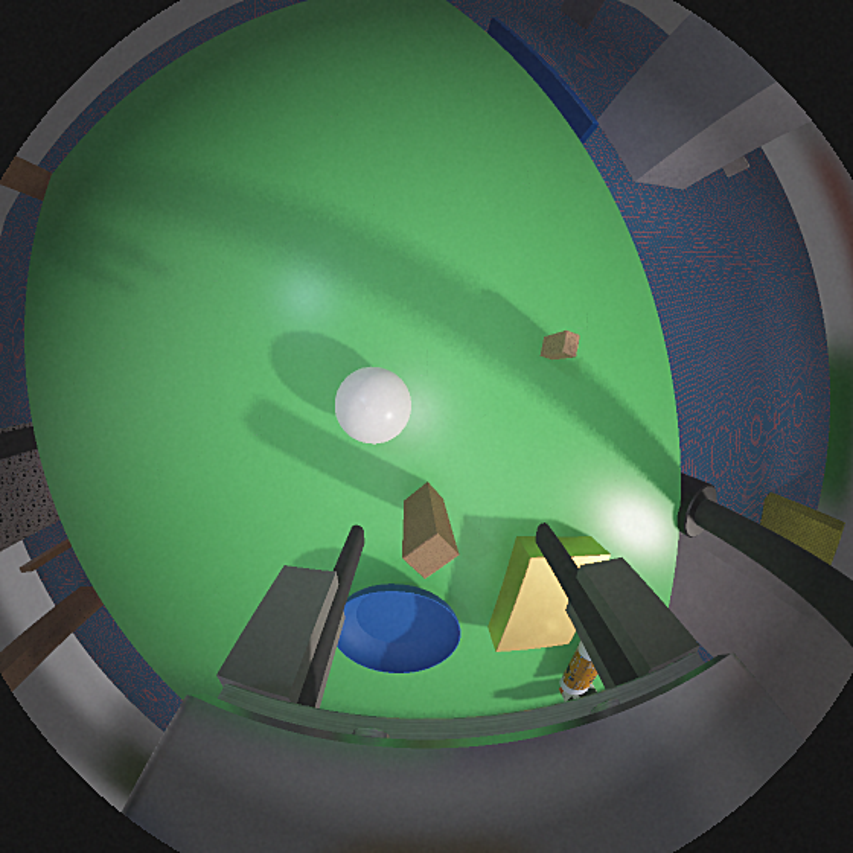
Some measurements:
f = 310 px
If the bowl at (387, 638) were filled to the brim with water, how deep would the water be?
3.5 cm
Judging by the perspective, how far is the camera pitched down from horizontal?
81°
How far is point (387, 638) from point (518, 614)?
17.4 cm
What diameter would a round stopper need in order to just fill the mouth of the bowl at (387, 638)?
14.8 cm
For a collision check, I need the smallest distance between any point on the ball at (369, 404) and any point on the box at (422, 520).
6.1 cm
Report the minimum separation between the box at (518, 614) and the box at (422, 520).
10.0 cm
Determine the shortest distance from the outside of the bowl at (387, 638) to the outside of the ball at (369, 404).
15.4 cm
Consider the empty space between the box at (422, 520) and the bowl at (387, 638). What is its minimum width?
7.0 cm
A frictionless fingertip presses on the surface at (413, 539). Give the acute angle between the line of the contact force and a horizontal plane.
1°
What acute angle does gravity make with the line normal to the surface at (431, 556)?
0°
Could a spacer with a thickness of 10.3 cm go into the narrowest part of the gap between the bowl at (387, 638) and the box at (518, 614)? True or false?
False
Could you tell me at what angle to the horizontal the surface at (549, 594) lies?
0°
